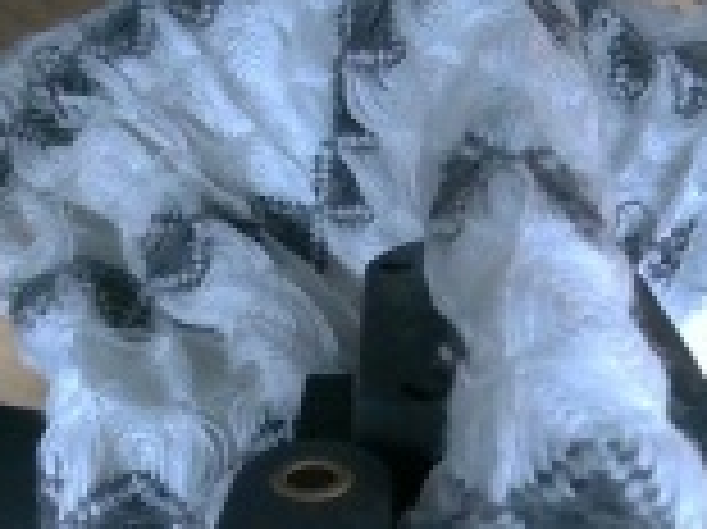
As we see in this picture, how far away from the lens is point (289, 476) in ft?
0.25

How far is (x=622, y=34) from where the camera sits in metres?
0.12

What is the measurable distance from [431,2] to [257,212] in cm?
2.9

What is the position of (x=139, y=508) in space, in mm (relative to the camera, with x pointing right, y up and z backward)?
(-20, -23, -94)

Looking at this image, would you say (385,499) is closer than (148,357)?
Yes

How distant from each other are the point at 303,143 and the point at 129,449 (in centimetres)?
3.8

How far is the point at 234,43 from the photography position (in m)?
0.11

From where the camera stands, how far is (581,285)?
0.08 m

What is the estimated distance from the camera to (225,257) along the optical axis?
105 millimetres

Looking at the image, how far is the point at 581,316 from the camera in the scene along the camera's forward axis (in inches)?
3.13

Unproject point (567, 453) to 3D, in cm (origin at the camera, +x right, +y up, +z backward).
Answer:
(1.5, -1.3, -6.9)

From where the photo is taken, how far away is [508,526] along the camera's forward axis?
0.215 feet

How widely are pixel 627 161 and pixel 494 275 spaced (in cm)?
4.0

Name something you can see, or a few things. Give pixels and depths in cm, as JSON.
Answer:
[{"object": "patterned cloth", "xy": [362, 139], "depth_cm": 10.6}]

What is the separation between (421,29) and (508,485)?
5.3 centimetres

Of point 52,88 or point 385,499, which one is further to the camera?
point 52,88

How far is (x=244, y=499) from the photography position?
0.241ft

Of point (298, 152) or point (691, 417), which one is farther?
point (298, 152)
